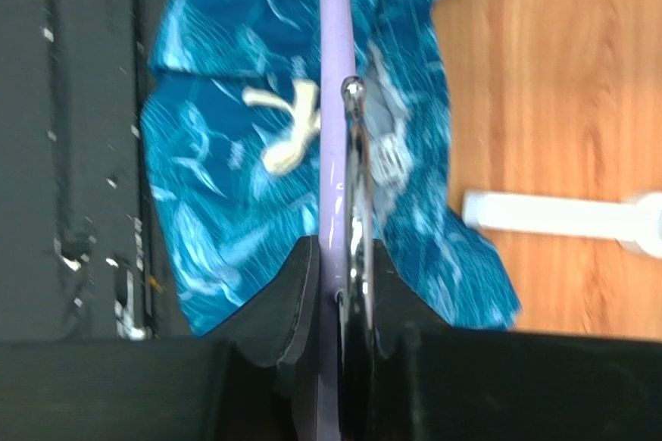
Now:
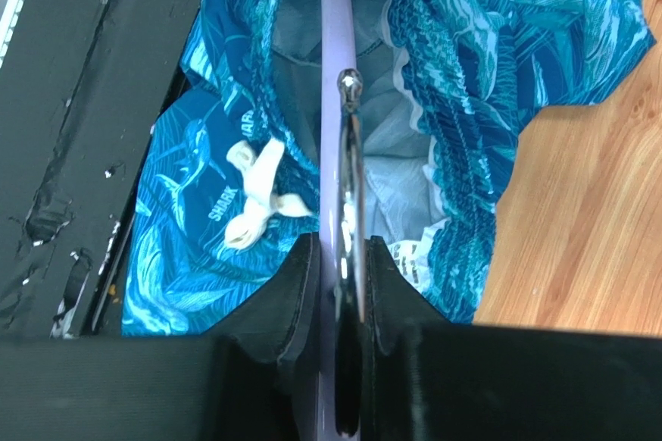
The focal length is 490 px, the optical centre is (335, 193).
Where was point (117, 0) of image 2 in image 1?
[58, 32]
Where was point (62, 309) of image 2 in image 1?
[119, 310]
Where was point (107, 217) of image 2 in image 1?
[126, 219]
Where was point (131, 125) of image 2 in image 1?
[114, 134]
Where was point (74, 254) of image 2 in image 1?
[110, 261]
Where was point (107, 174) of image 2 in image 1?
[112, 183]
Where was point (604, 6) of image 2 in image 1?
out of view
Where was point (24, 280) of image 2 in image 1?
[76, 301]
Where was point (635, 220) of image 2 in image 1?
[530, 59]
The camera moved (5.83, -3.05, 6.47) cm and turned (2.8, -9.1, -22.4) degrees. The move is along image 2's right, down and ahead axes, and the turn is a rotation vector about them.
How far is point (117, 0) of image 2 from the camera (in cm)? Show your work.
In image 1: (58, 32)
Lens distortion: small
With the camera's turn undone = (58, 32) rotated by (-2.8, 9.1, 22.4) degrees = (224, -5)
Shift in x = 224 - 117 = 107 px
Pixels from centre = 224 - 335 = -111 px
Depth = (focal length * move right - pixels from centre * move ahead) / shift = (490 * 5.83 - (-111) * 6.47) / 107 = (2856.7 - (-718.17)) / 107 = 3574.87 / 107 = 33.4 cm
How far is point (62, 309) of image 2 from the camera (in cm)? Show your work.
In image 1: (119, 310)
Lens distortion: small
With the camera's turn undone = (119, 310) rotated by (-2.8, 9.1, 22.4) degrees = (173, 255)
Shift in x = 173 - 62 = 111 px
Pixels from centre = 173 - 335 = -162 px
Depth = (focal length * move right - pixels from centre * move ahead) / shift = (490 * 5.83 - (-162) * 6.47) / 111 = (2856.7 - (-1048.14)) / 111 = 3904.84 / 111 = 35.2 cm
